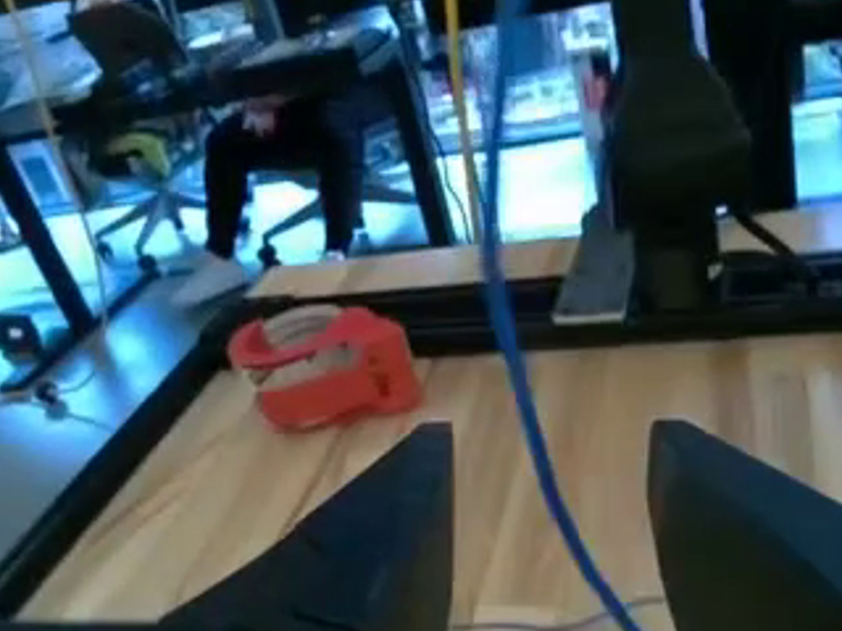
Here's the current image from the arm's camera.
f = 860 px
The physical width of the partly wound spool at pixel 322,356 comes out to 11.0cm.
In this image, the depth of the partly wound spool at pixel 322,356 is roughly 55.8cm.
